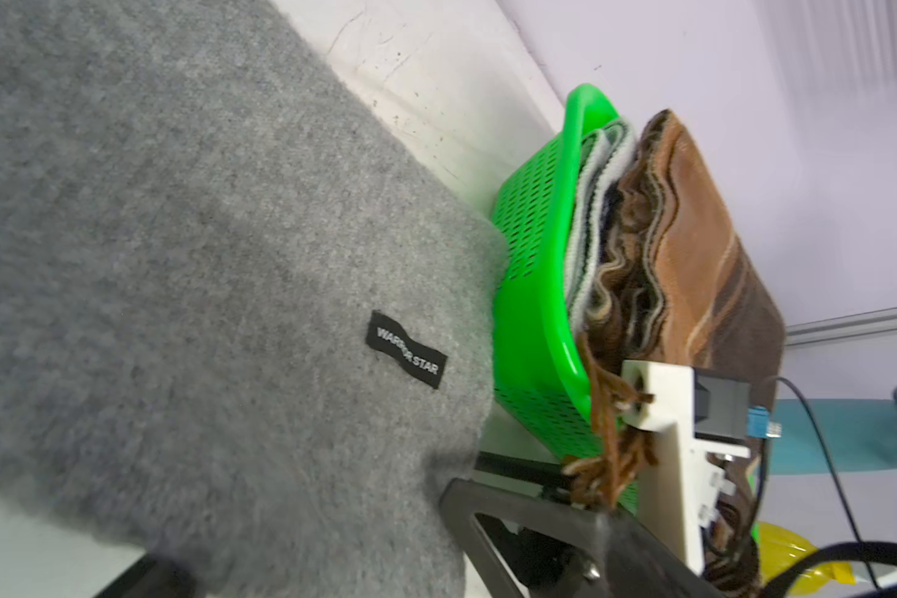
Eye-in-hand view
| the black label seen at 388,340 sideways correction | 14 millimetres to the left |
| the black label seen at 388,340 forward separation from the jaw tips along the gripper's pointing direction | 110 millimetres |
